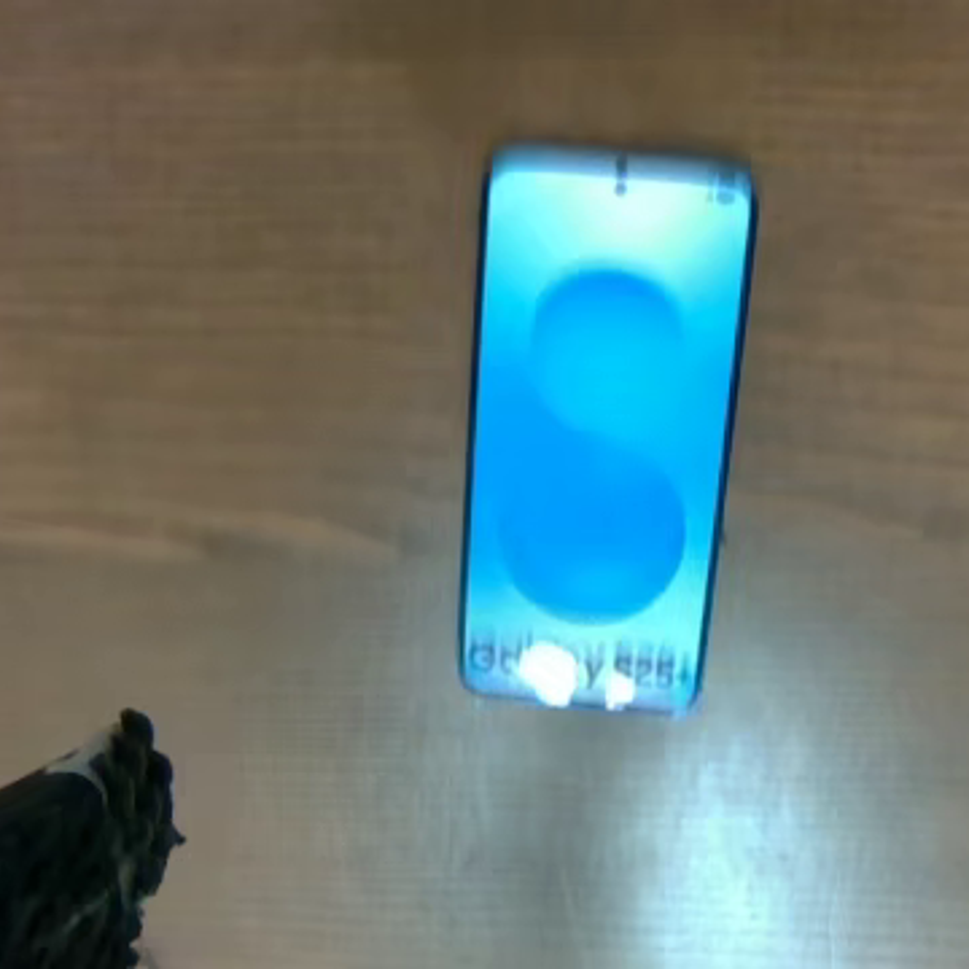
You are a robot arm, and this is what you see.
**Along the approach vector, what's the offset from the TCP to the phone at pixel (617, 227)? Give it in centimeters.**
17.2 cm

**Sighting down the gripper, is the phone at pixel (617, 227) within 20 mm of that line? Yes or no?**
No

